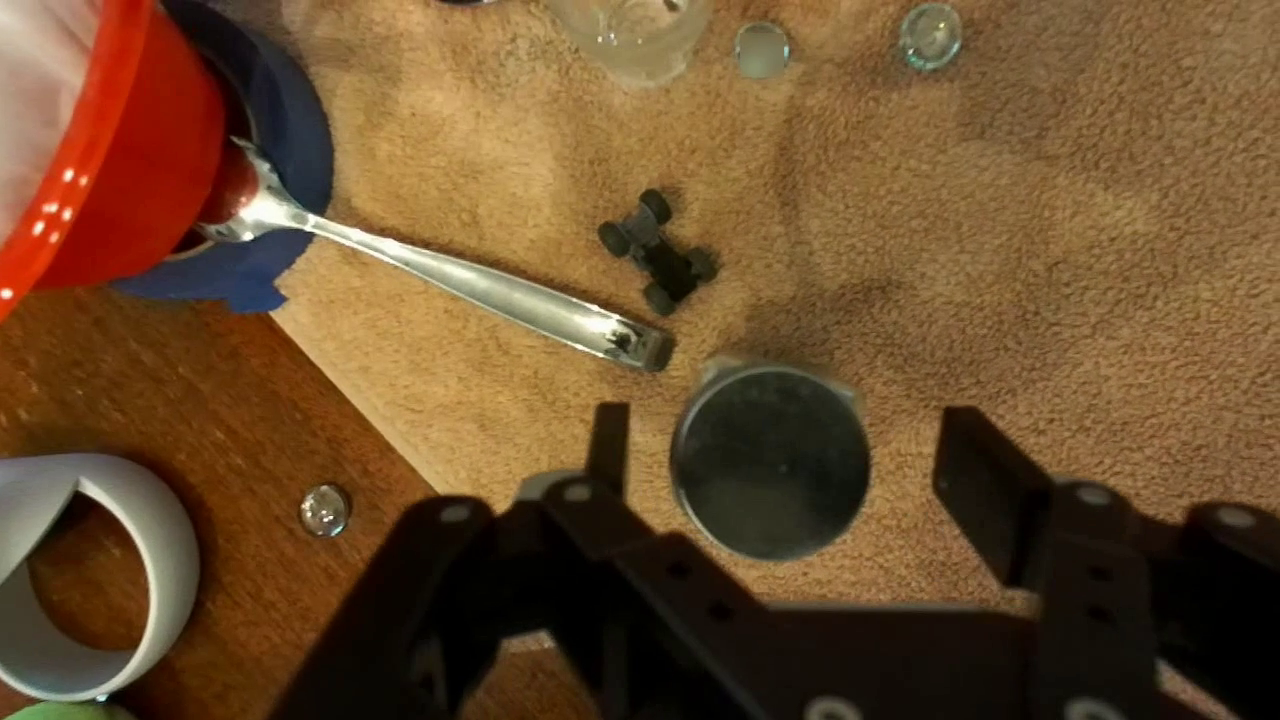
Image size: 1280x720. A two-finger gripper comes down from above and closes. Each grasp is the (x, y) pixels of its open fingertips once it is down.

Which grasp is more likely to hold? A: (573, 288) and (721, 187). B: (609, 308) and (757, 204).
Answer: A

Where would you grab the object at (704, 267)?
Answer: [[596, 287], [704, 188]]

